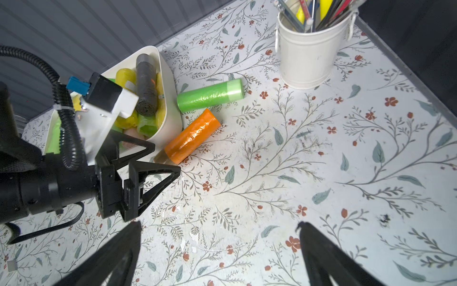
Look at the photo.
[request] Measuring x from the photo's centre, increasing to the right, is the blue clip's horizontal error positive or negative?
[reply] Negative.
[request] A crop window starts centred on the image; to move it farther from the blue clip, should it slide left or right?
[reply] Right.
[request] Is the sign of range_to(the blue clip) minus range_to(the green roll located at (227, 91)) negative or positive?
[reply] Negative.
